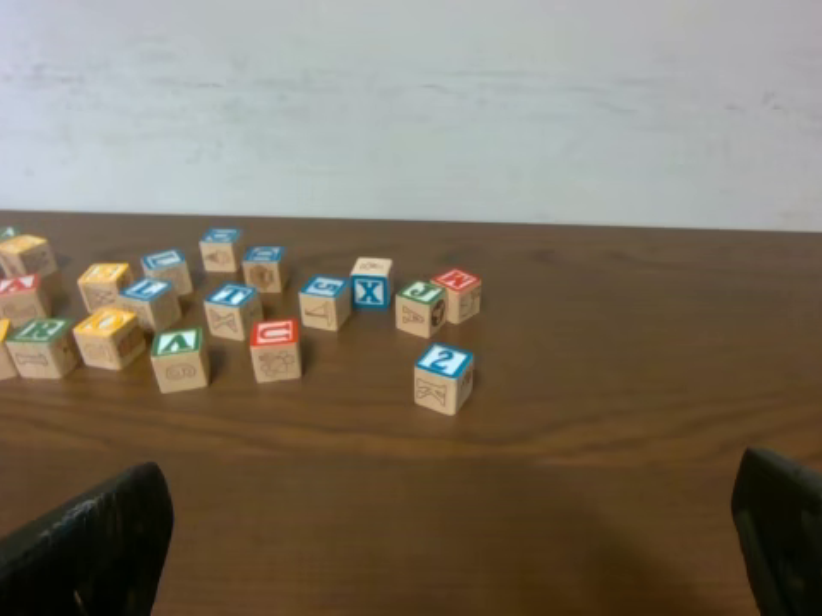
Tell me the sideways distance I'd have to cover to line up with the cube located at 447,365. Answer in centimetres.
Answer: Right 0.4 cm.
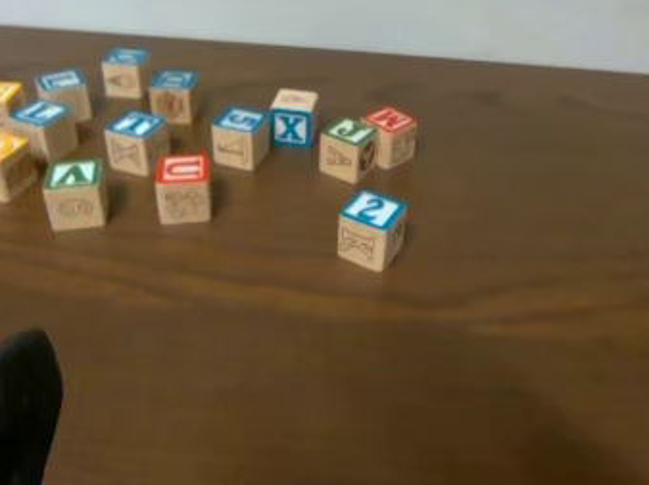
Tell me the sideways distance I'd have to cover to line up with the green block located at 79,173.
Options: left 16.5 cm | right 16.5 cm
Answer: left 16.5 cm
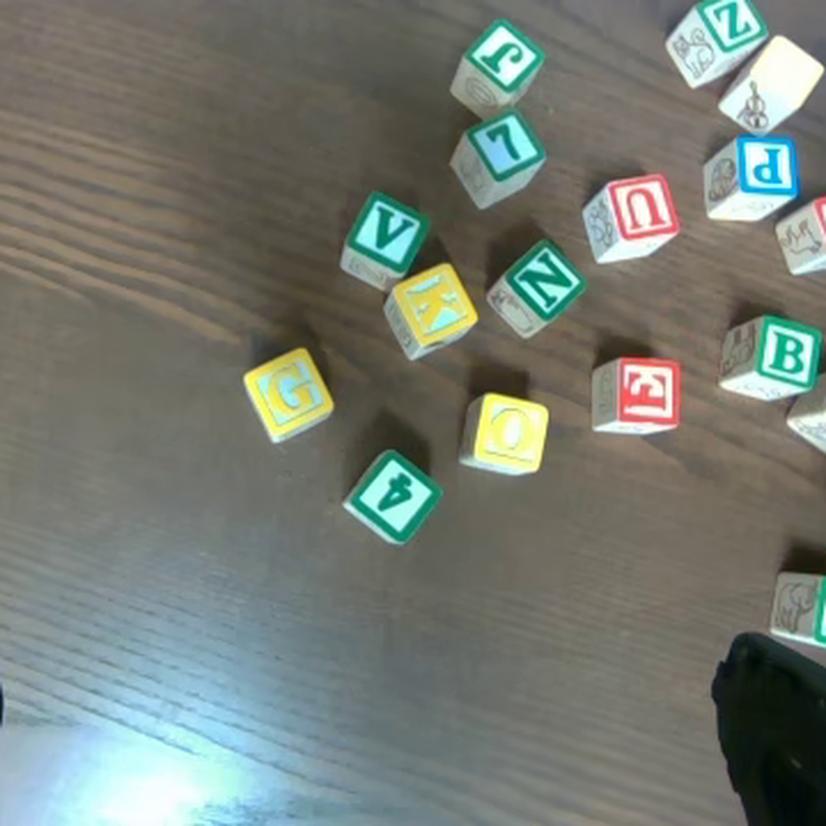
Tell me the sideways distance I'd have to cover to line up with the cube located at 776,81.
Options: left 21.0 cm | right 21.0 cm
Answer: right 21.0 cm
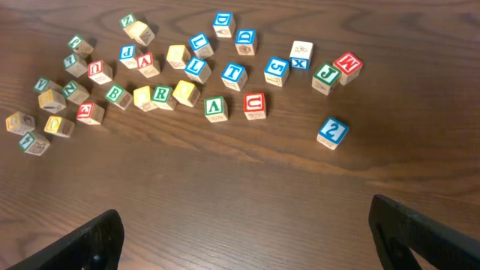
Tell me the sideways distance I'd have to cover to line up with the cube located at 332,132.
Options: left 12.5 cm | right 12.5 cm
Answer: right 12.5 cm
